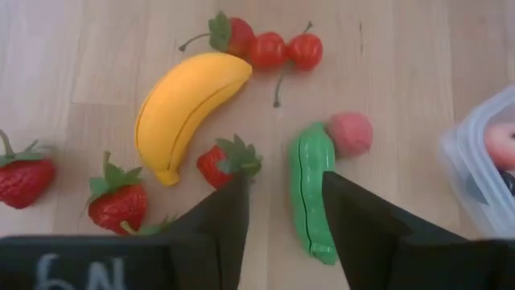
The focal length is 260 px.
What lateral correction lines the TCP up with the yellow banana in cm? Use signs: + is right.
-5.1
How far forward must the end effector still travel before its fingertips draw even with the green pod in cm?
4.6
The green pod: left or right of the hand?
right
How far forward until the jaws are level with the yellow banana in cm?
6.1
